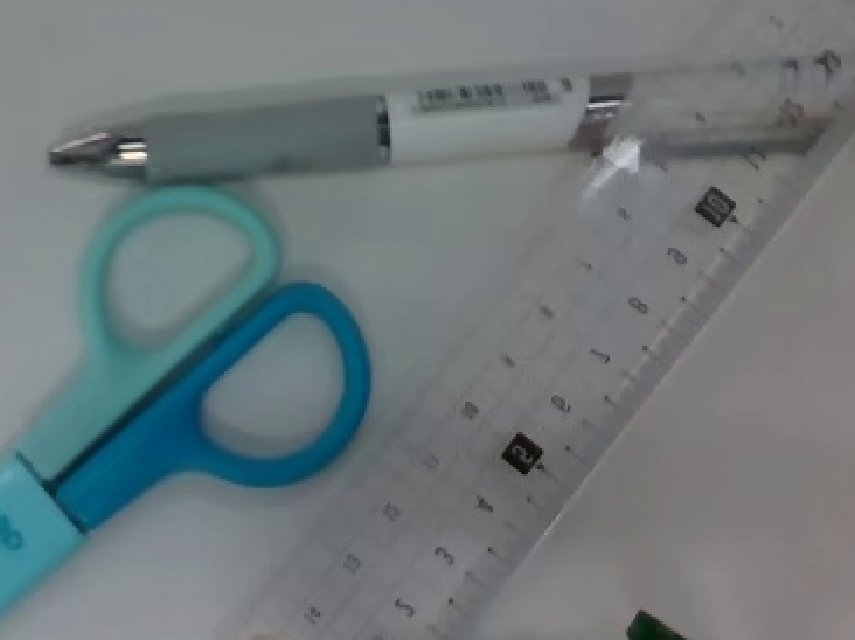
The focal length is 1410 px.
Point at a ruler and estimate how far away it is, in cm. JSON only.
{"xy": [610, 295], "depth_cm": 23.5}
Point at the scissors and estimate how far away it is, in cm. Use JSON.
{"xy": [122, 428], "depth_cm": 23.0}
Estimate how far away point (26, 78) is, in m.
0.244
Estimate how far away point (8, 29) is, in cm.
24.6
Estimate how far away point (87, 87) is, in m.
0.244
